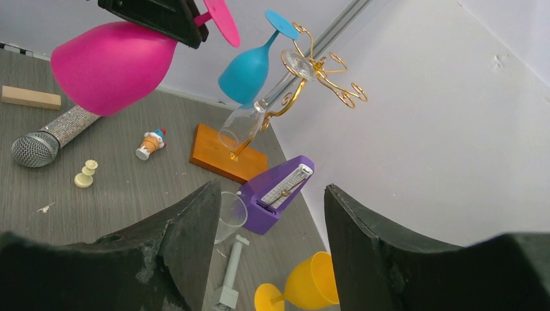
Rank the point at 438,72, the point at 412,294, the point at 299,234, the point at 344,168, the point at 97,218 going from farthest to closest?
the point at 344,168, the point at 299,234, the point at 438,72, the point at 97,218, the point at 412,294

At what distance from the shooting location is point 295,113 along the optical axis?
3.022 ft

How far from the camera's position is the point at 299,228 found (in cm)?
74.8

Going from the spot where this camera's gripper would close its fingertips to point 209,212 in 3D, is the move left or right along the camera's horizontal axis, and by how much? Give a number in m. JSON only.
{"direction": "left", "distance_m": 0.026}

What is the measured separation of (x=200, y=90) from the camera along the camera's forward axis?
33.75 inches

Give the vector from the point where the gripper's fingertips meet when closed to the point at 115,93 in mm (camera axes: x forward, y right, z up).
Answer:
(131, -159, 80)

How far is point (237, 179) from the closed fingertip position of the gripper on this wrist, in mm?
545

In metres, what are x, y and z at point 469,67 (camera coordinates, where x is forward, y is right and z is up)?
(0.598, 0.415, 0.193)

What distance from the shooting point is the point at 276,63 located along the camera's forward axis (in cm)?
87.8

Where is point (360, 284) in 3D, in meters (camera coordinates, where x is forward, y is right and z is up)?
(0.084, 0.026, -0.039)

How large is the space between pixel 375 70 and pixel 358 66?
5.4 centimetres

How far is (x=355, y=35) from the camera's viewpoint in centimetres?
79.1

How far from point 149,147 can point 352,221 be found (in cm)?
53.3

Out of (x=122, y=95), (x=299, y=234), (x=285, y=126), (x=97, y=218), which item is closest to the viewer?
(x=122, y=95)

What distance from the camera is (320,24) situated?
0.808 meters

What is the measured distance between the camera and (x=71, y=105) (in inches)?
20.54

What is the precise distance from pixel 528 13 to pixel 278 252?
2.304 feet

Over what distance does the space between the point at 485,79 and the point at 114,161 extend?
755 mm

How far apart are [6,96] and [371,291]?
1.976ft

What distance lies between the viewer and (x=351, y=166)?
30.22 inches

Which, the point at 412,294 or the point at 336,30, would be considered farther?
the point at 336,30

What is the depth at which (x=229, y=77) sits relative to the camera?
544mm

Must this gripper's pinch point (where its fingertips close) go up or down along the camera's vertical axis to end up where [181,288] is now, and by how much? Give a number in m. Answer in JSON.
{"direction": "down", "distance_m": 0.025}

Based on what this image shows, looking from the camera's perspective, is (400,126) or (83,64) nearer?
(83,64)

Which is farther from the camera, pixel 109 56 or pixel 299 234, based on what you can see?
pixel 299 234

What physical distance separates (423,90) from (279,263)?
52.4cm

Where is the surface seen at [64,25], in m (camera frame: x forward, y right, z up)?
(0.573, -0.438, 0.270)
